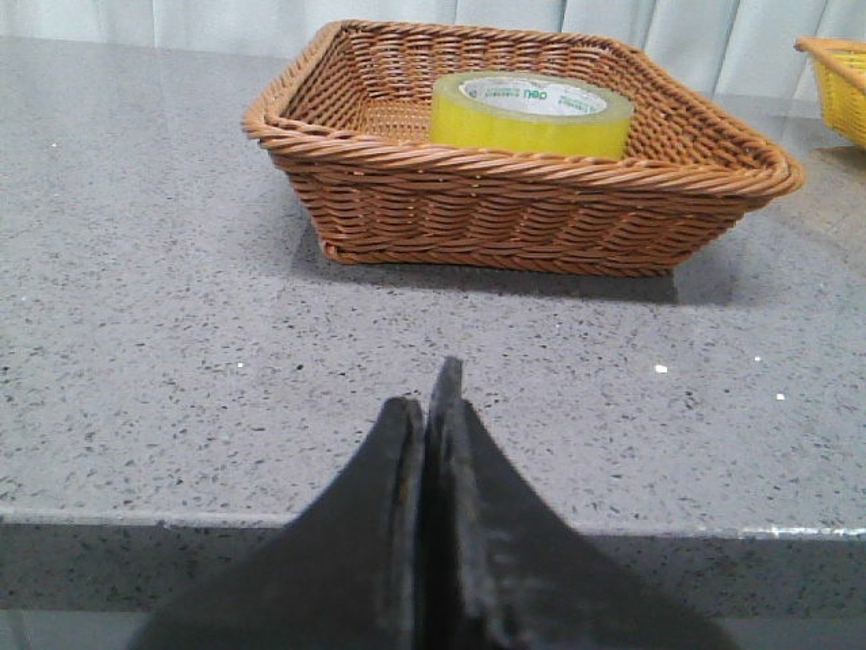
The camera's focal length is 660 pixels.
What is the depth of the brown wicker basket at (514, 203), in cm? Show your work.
True span ≈ 23.1 cm
Opposite edges: (250, 137), (797, 162)
Span in the image = √((797 - 250)² + (162 - 137)²) = 548 px
Distance from the camera = focal length × true span / span in the image = 660 × 23.1 / 548 = 27.8 cm
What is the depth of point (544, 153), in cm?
26.6
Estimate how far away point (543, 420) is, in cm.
22.6
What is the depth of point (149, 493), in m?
0.18
